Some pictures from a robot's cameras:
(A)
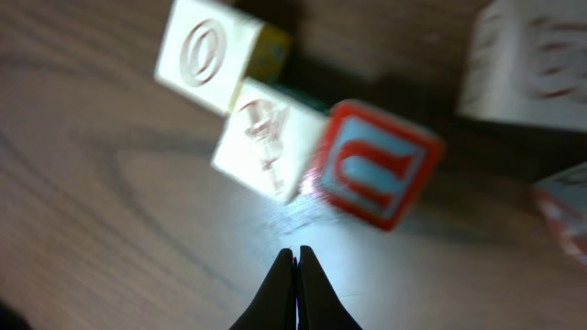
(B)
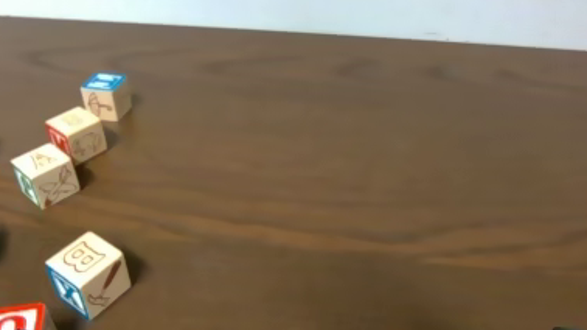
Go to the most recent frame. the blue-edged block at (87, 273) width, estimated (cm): 4.2
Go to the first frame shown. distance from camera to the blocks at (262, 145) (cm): 9.2
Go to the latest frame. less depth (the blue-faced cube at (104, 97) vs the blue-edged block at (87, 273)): blue-edged block
